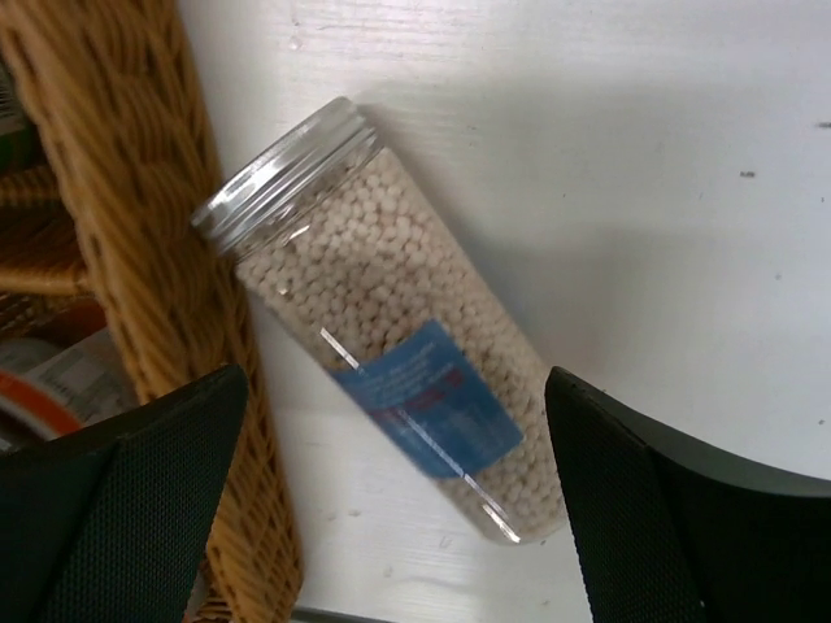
Query: Gripper pointing at the bottle near 333,234 with under 20 millimetres of offset from its axis? (Y/N)
Result: N
Query: how far forward must the claw go to be level with the bottle near 333,234
Use millimeters. No need to be exact.
Result: 21
